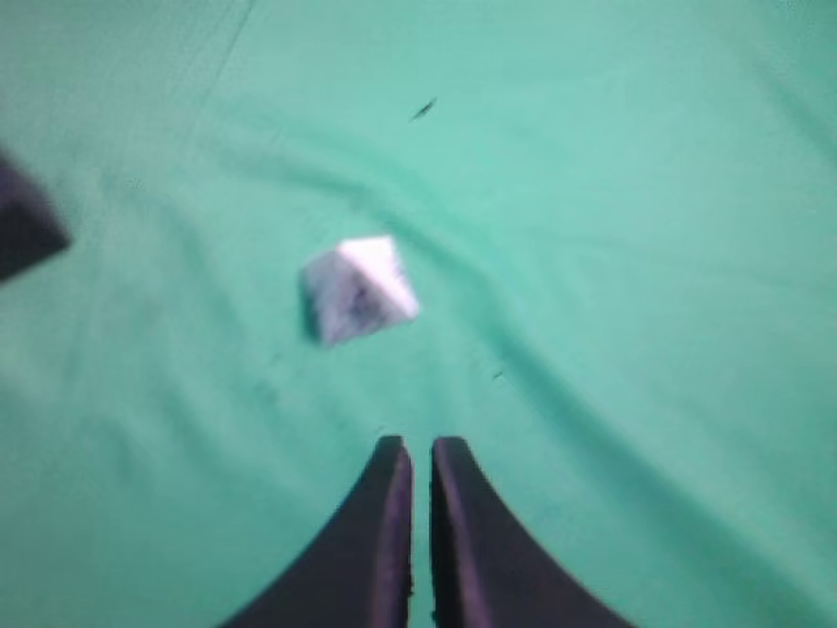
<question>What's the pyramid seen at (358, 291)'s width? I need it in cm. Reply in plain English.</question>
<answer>6 centimeters, roughly.</answer>
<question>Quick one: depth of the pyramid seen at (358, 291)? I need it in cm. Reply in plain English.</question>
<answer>I'd estimate 36 centimeters.</answer>
